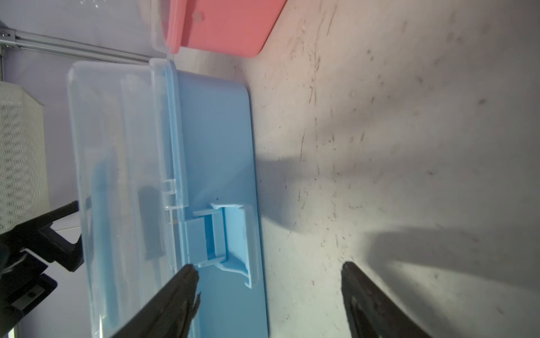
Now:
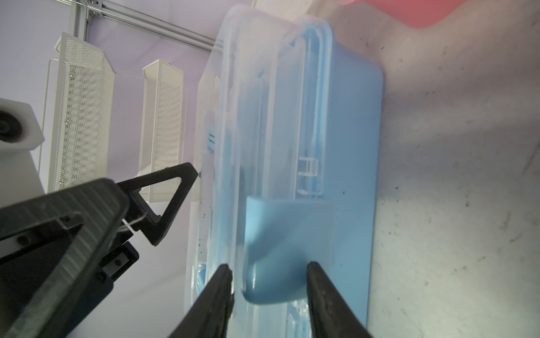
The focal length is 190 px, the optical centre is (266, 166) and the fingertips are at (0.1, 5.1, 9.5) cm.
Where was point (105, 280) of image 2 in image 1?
[13, 313]
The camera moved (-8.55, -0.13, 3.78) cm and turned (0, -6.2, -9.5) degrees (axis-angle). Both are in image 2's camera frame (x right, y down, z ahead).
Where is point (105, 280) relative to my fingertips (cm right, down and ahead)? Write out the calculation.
In image 1: (13, 313)
Lens distortion: small
Corrected for the turn = (13, 313) rotated by (0, 6.2, 9.5) degrees = (46, 258)
Parallax in x = 46 - 105 = -59 px
Pixels from centre = 46 - 266 = -220 px
Depth = (focal length * move right - pixels from centre * move ahead) / parallax = (190 * (-8.55) - (-220) * 3.78) / (-59) = (-1624.5 - (-831.6)) / (-59) = -792.9 / (-59) = 13.4 cm
Right of the camera ≈ -11.5 cm
Down from the camera ≈ 7.5 cm
Offset = (right, down, depth) - fingertips = (-11.5, 7.5, 13.4) - (0.1, 5.1, 9.5) = (-11.6, 2.4, 3.9) cm
If I closed now, would that point be between the fingertips? no
